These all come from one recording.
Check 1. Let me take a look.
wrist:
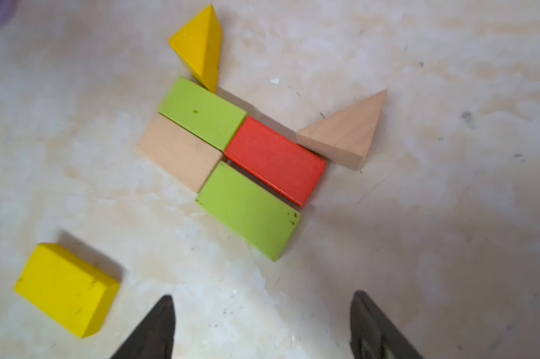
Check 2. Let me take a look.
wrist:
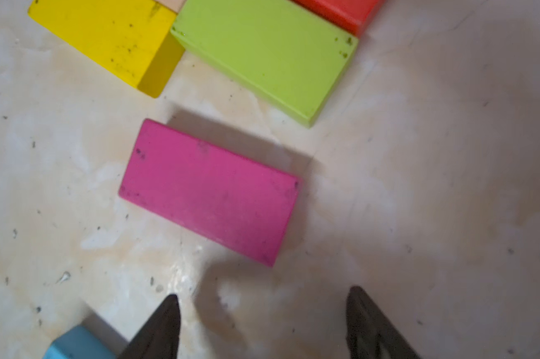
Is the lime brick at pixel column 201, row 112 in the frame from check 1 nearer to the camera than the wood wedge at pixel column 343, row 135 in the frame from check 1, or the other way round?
The wood wedge.
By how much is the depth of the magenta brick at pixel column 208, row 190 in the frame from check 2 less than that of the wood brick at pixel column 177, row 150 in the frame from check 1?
0.093m.
